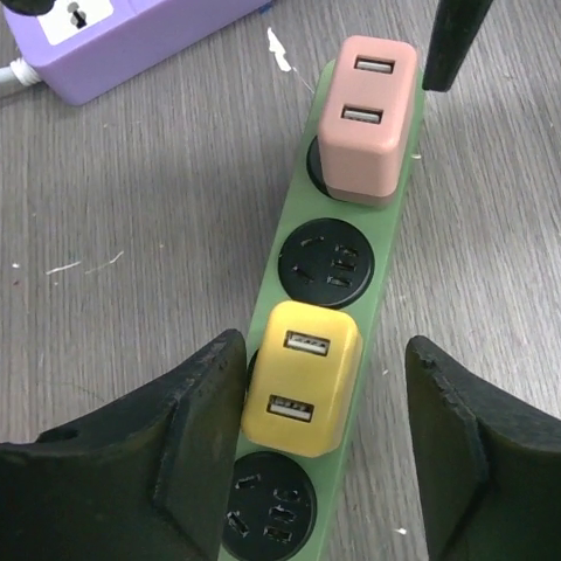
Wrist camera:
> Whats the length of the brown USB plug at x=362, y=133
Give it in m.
0.055 m.
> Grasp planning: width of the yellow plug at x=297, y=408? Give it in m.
Maybe 0.028 m.
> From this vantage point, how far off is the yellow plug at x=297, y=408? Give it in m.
I'd estimate 0.136 m.
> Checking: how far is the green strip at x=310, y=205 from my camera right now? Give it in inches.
Estimated at 7.8 in.
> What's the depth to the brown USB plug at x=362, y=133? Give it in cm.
Approximately 15.3 cm.
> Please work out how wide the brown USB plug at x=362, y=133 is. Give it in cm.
2.7 cm, roughly.
